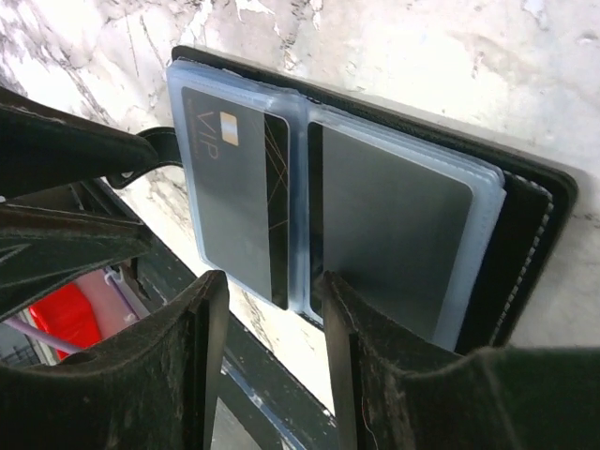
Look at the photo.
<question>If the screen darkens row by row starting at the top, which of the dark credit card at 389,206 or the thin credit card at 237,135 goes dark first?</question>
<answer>the thin credit card</answer>
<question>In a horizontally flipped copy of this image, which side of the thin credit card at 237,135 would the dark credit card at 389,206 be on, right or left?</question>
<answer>left</answer>
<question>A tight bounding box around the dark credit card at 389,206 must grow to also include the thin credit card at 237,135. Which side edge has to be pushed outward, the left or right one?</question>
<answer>left</answer>
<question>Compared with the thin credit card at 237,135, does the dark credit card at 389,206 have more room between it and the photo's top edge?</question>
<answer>yes</answer>
